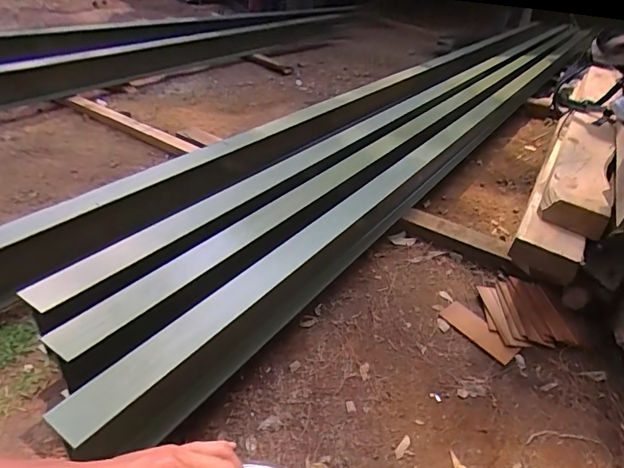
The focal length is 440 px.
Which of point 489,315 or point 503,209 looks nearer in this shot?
point 489,315

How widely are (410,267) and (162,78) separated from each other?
186.4 cm

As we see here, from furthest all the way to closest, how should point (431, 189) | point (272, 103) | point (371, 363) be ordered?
1. point (272, 103)
2. point (431, 189)
3. point (371, 363)

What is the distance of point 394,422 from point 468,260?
641 millimetres

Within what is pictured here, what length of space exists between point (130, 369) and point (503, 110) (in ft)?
7.810

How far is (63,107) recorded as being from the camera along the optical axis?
2.060m

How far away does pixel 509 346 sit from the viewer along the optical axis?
3.533 ft

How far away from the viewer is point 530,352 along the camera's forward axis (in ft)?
3.516

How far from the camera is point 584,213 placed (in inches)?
40.90

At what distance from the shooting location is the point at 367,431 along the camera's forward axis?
0.883 m

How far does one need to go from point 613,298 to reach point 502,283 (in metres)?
0.284

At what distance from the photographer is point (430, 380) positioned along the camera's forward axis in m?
0.992

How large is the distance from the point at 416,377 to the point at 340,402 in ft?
0.633

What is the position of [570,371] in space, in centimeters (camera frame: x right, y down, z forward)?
(63.7, 33.9, 104.0)

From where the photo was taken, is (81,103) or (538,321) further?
(81,103)

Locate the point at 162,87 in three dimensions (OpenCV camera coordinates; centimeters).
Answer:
(-77.5, -76.6, 233.7)

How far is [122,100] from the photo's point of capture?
7.463ft

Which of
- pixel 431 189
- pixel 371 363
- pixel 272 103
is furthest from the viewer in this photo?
pixel 272 103

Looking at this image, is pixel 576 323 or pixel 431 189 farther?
pixel 431 189

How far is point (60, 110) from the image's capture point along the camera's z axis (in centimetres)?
204.2

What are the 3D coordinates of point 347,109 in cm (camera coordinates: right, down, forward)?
(19.5, -67.2, 236.3)

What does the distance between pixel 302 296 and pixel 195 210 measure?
0.343 meters

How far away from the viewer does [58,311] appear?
80.7 cm
